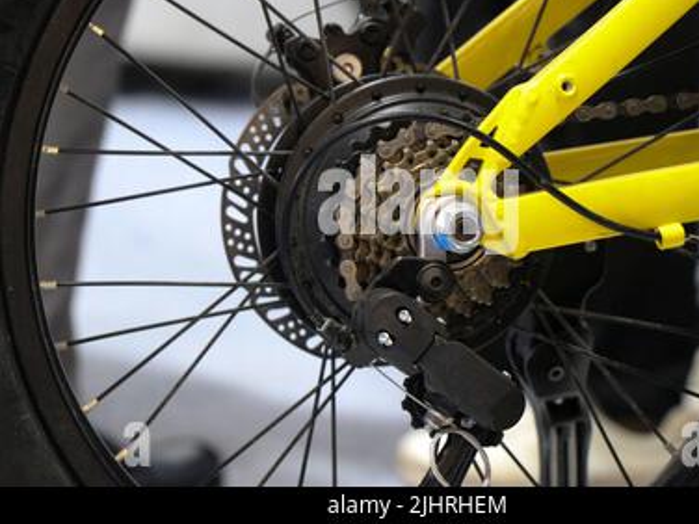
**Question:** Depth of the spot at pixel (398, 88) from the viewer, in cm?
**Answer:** Roughly 95cm from the viewpoint.

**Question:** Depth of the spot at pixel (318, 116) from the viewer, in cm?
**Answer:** Roughly 96cm from the viewpoint.

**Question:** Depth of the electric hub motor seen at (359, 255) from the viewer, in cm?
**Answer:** Roughly 94cm from the viewpoint.

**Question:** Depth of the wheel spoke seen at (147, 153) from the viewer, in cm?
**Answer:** Roughly 98cm from the viewpoint.

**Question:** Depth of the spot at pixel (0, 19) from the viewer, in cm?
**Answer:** Roughly 88cm from the viewpoint.

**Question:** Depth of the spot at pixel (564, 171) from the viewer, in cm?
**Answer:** Roughly 100cm from the viewpoint.

